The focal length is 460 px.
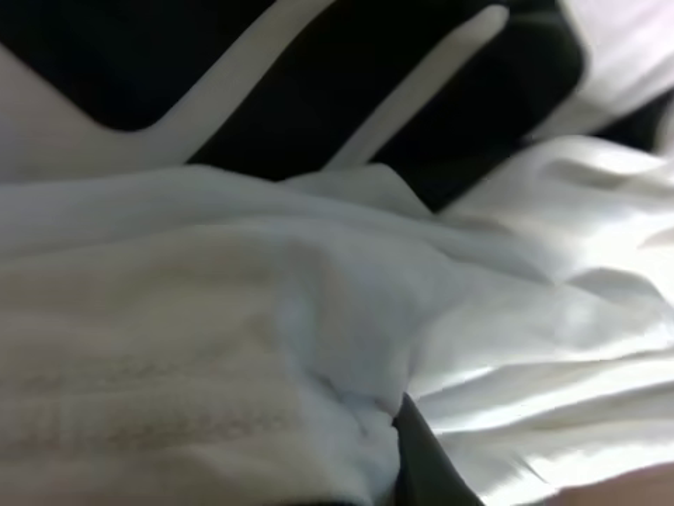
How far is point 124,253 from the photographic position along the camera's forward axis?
3.12 inches

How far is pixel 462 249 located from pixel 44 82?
0.087 meters

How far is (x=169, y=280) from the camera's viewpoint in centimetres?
7.8

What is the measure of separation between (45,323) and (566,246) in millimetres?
116

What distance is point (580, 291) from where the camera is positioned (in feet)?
0.412

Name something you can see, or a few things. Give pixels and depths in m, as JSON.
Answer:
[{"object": "white T-shirt", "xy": [208, 323], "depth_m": 0.077}]

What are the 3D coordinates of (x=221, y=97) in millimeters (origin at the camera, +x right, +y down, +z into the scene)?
(-21, -28, 84)

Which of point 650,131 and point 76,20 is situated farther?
point 650,131

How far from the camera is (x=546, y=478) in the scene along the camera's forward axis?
5.69 inches

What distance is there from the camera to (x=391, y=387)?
93 millimetres

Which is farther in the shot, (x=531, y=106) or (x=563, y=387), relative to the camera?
(x=563, y=387)

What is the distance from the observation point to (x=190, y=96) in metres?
0.083

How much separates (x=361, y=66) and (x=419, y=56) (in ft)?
0.041

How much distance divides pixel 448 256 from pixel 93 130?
7.5 centimetres

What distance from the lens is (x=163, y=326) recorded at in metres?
0.077

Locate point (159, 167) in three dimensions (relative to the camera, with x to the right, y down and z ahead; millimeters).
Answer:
(-32, -16, 87)

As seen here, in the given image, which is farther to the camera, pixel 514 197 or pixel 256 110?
pixel 514 197

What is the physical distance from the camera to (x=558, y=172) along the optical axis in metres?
0.110
